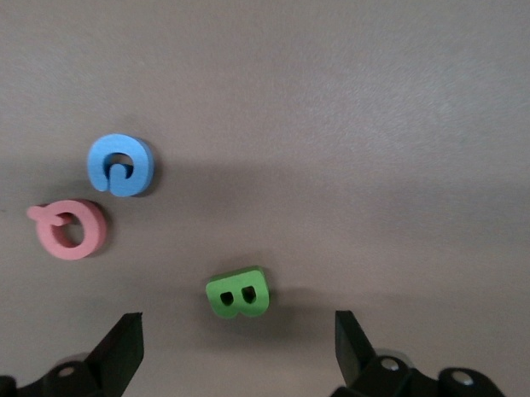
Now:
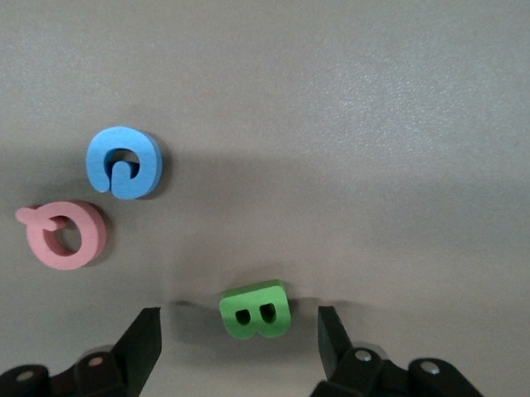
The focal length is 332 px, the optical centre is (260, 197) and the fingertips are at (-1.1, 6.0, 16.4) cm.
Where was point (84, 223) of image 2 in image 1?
[87, 218]
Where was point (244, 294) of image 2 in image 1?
[227, 278]
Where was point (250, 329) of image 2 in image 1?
[233, 310]
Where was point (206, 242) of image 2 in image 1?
[194, 234]
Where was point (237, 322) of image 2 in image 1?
[222, 303]
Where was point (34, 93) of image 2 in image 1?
[41, 106]
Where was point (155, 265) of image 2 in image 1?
[150, 255]
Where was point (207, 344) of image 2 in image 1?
[197, 325]
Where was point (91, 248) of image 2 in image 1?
[93, 240]
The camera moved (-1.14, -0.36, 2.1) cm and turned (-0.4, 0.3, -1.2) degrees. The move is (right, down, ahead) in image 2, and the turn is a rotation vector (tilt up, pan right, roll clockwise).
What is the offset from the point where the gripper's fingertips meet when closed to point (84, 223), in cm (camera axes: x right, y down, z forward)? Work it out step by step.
In image 1: (87, 218)
Lens distortion: small
Without the rotation = (87, 218) rotated by (0.4, -0.3, 1.2) degrees = (84, 212)
Shift in y = 212 - 223 = -11 px
Pixels from centre = 212 - 197 = 15 px
Depth = (focal length * move down - pixels from centre * move ahead) / shift = (332 * (-0.36) - 15 * 2.1) / (-11) = (-119.52 - 31.5) / (-11) = -151.02 / (-11) = 13.7 cm
Right of the camera = (x - centre x) * depth / focal length = (84 - 260) * 13.7 / 332 = -7.3 cm
Down from the camera = (y - centre y) * depth / focal length = (223 - 197) * 13.7 / 332 = 1.1 cm
From the fingertips = (right, down, depth) - fingertips = (-7.3, 1.1, 13.7) - (-1.1, 6.0, 16.4) = (-6.2, -4.9, -2.7) cm
Between the fingers? no
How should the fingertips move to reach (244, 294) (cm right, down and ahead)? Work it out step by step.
In image 1: (227, 278)
Lens distortion: small
Without the rotation = (227, 278) rotated by (0.4, -0.3, 1.2) degrees = (224, 275)
Shift in x = 224 - 244 = -20 px
Pixels from centre = 224 - 260 = -36 px
Depth = (focal length * move right - pixels from centre * move ahead) / shift = (332 * (-1.14) - (-36) * 2.1) / (-20) = (-378.48 - (-75.6)) / (-20) = -302.88 / (-20) = 15.1 cm
Right of the camera = (x - centre x) * depth / focal length = (244 - 260) * 15.1 / 332 = -0.7 cm
Down from the camera = (y - centre y) * depth / focal length = (294 - 197) * 15.1 / 332 = 4.4 cm
From the fingertips = (right, down, depth) - fingertips = (-0.7, 4.4, 15.1) - (-1.1, 6.0, 16.4) = (0.4, -1.6, -1.3) cm
Between the fingers? maybe
